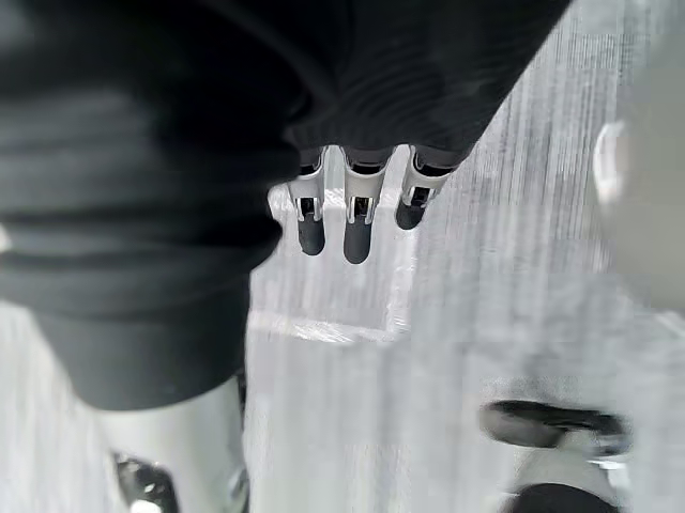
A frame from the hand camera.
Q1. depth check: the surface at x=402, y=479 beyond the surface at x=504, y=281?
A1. yep

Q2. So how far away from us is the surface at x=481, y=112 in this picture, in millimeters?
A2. It's 78 millimeters away.

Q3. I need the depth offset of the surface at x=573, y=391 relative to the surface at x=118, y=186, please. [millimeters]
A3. It's 413 millimeters deeper.

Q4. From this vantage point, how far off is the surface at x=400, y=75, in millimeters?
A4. Somewhere near 64 millimeters.

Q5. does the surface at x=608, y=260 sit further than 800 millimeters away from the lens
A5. nope

